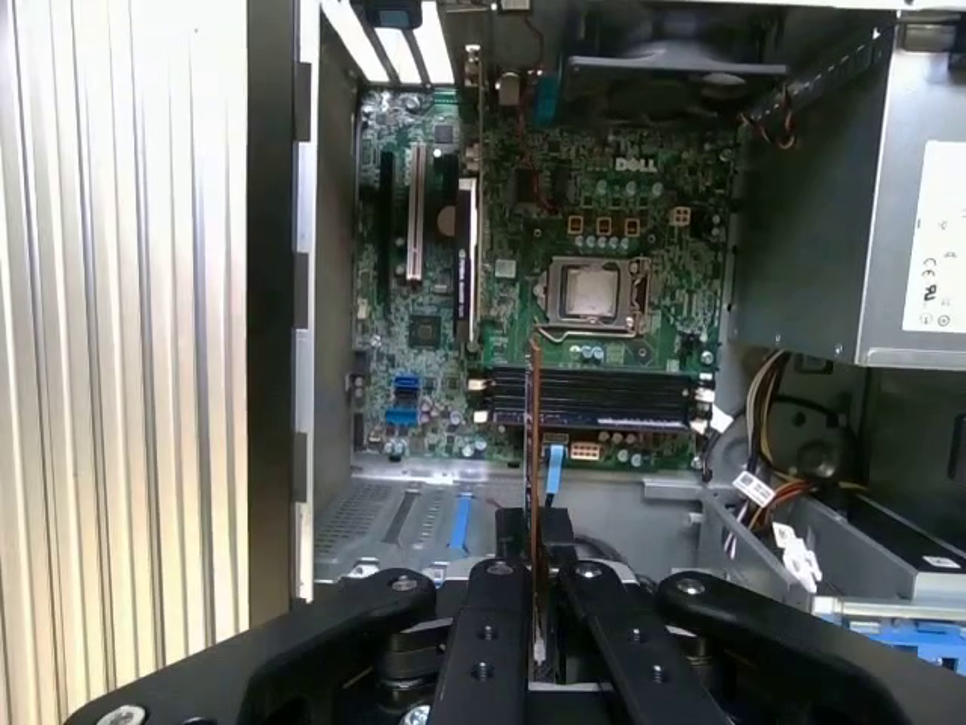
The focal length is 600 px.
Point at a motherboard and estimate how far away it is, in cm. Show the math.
Position in the image: (510, 233)
Edge pixels: (355, 271), (721, 290)
Span in pixels = √((721 − 355)² + (290 − 271)²) = 366 px
True span ≈ 24.3 cm
Distance = focal length × true span ÷ span in pixels = 600 × 24.3 ÷ 366 = 39.8 cm
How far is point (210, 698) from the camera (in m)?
0.075
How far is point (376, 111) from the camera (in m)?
0.386
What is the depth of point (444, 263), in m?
0.395
